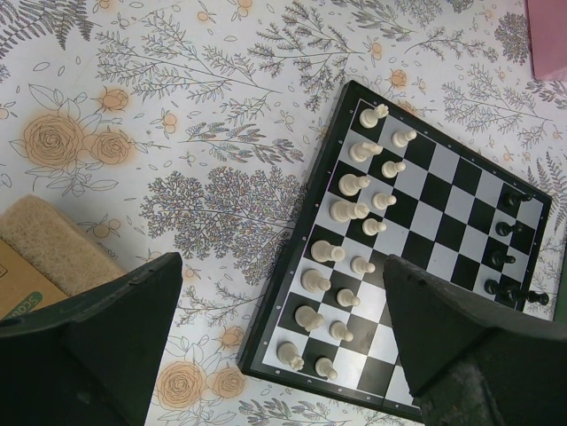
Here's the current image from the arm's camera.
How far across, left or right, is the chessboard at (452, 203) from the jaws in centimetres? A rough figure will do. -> 17 to the right
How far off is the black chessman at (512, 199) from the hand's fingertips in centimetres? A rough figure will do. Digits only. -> 34
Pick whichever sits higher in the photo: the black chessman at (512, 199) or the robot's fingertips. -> the black chessman at (512, 199)
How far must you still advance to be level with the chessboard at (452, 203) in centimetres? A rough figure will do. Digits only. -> 16
